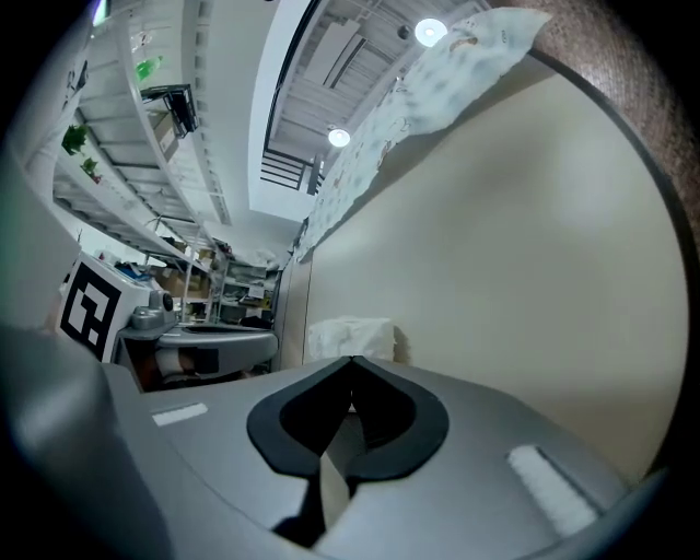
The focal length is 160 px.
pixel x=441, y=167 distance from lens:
19.6 cm
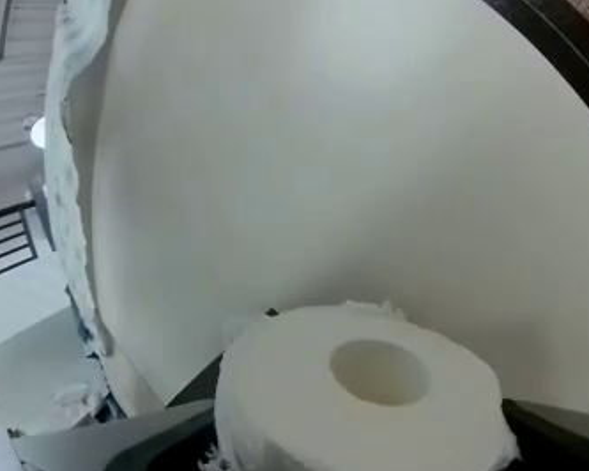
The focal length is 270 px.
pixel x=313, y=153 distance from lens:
14.5 cm
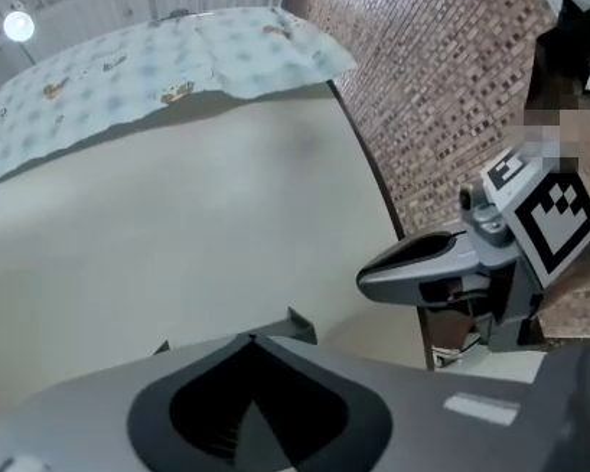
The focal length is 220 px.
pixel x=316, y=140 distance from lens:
37.2 cm
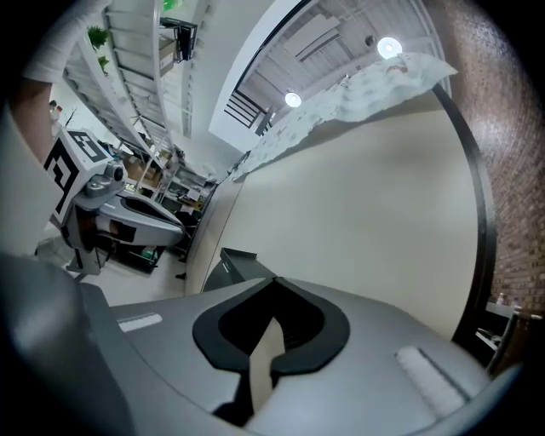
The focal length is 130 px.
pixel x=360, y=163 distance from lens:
20.2 cm
